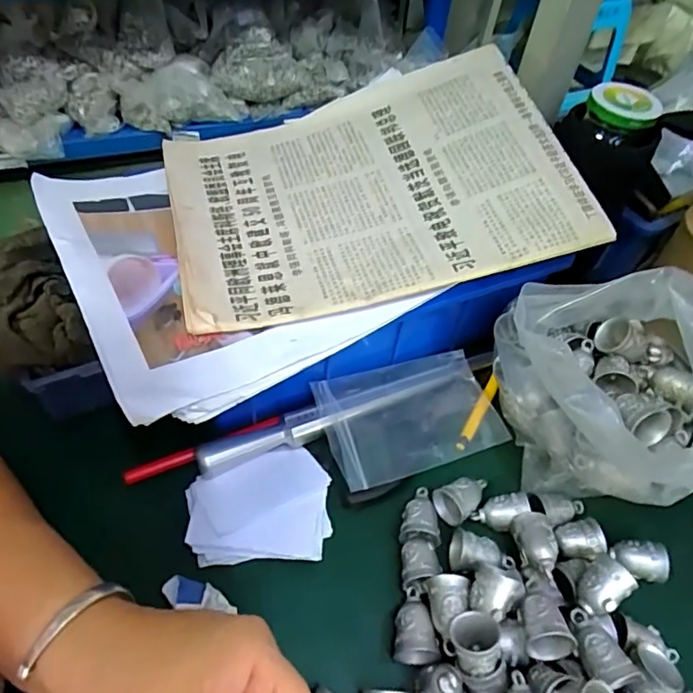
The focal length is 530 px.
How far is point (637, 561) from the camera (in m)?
0.318
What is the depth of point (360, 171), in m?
0.353
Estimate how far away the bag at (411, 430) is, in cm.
37.3
